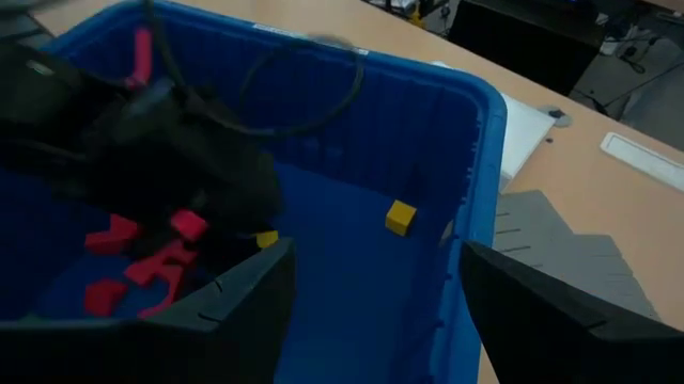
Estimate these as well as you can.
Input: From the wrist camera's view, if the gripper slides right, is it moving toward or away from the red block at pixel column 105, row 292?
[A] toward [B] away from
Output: B
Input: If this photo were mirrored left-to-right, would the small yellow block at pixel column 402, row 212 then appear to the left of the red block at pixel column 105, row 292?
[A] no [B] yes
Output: B
